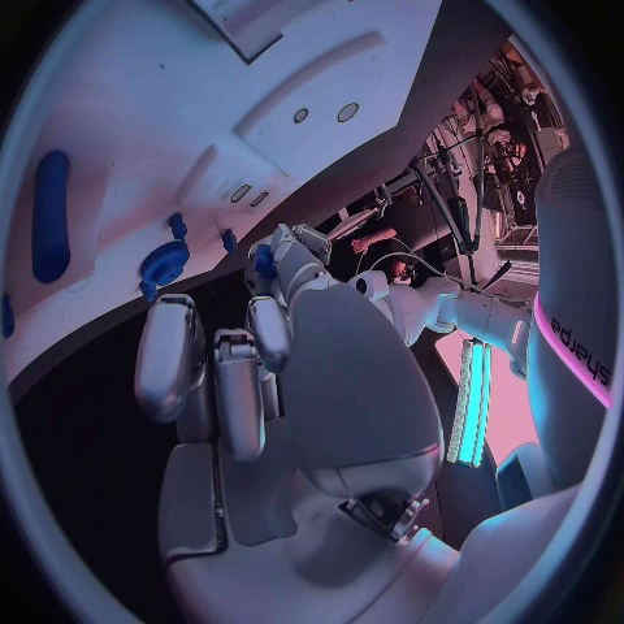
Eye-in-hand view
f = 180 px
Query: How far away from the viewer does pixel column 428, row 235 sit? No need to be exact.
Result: Approximately 47 in.
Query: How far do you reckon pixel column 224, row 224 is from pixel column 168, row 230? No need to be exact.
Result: Around 3 in, point to point.
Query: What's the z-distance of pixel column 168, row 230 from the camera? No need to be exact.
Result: Roughly 5 in.
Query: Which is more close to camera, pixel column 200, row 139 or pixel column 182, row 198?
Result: Pixel column 200, row 139 is closest.
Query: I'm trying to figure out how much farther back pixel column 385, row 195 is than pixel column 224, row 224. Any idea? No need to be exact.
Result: That's about 37 in.
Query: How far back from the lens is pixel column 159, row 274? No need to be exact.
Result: It's about 6 in away.
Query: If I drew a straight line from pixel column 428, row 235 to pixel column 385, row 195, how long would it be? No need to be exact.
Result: Best guess: 18 in.
